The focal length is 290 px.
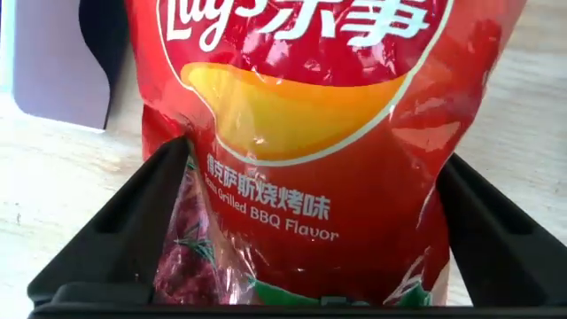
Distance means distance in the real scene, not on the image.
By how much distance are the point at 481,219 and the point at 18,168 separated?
22.9cm

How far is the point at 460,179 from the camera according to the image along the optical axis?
91 mm

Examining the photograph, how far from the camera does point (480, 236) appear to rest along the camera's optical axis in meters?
0.082

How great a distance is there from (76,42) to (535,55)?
219 millimetres

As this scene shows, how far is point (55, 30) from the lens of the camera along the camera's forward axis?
4.40 inches

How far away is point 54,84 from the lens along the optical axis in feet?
0.384

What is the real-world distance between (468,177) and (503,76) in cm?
9.4

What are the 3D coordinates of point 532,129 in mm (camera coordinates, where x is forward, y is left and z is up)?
(150, -131, 16)

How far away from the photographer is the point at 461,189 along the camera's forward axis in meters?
0.089

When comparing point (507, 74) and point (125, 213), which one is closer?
point (125, 213)

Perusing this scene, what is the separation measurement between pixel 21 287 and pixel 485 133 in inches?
11.05

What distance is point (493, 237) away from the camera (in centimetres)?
7.7

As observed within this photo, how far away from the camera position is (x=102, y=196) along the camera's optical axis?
0.165 m

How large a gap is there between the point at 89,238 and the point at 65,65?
8.7 centimetres

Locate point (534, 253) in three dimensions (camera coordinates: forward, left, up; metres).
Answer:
(0.070, -0.062, -0.023)

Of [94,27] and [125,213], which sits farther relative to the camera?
[94,27]

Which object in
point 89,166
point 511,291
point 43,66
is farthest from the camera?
point 89,166

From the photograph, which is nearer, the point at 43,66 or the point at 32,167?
the point at 43,66

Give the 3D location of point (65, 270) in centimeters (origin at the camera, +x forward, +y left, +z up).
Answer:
(6.4, 4.8, -2.5)

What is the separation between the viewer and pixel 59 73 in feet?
0.387

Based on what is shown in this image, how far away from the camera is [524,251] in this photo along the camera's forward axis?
71mm

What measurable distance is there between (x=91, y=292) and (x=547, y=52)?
0.213 m

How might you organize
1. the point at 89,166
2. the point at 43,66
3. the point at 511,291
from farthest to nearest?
the point at 89,166, the point at 43,66, the point at 511,291
